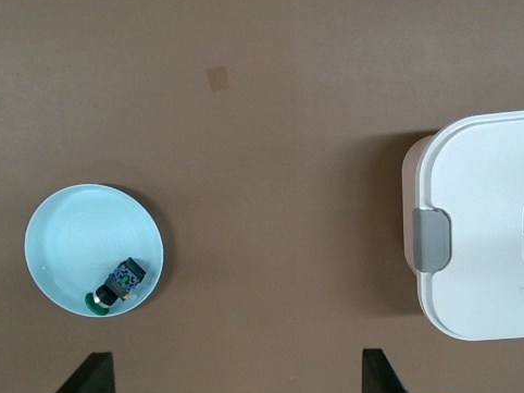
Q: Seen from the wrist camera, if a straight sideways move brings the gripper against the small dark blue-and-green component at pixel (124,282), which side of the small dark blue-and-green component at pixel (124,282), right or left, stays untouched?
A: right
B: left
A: B
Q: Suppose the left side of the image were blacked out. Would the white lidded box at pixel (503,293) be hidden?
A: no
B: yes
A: A
